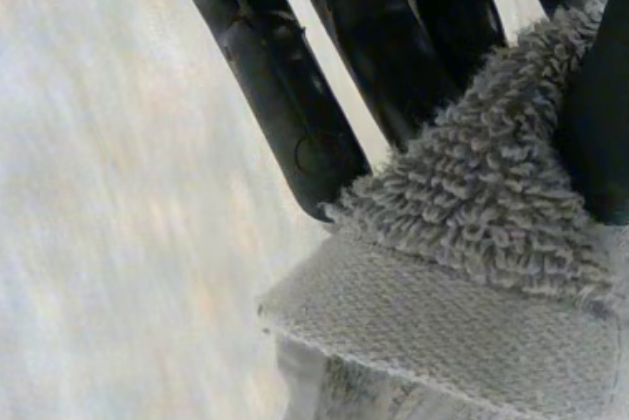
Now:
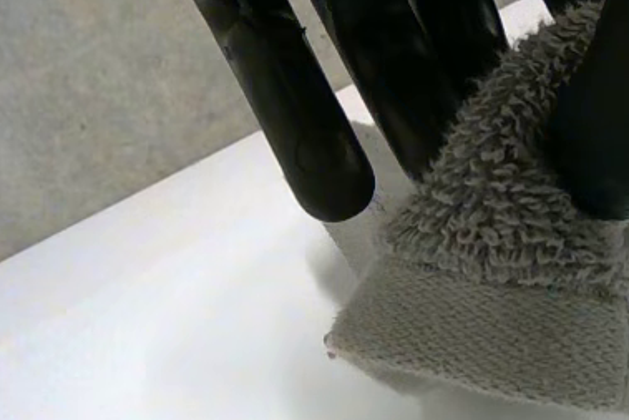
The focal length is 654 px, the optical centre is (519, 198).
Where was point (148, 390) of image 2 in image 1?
out of view
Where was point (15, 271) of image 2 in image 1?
out of view
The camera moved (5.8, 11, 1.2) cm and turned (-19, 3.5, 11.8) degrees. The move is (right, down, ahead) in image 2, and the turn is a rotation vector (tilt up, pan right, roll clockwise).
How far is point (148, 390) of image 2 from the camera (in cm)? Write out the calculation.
Match in image 1: out of view, so can't triangulate
Depth by eye ≈ 35.5 cm
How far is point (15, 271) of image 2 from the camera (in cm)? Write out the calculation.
Match in image 1: out of view, so can't triangulate
Depth by eye ≈ 51.6 cm
